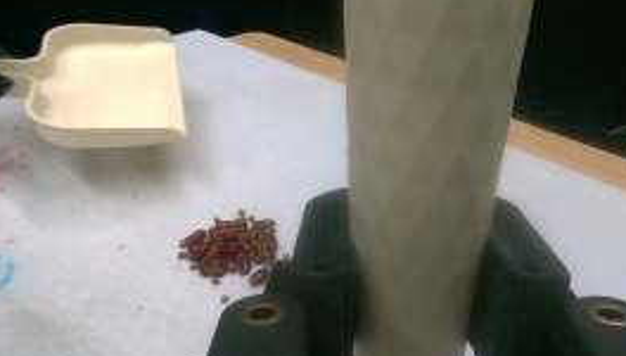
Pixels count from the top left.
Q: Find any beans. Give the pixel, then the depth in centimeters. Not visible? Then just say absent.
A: (228,245), 34.5 cm
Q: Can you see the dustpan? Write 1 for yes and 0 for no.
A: 1
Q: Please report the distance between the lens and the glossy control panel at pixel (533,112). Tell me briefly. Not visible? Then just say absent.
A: absent
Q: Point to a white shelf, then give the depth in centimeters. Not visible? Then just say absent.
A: absent
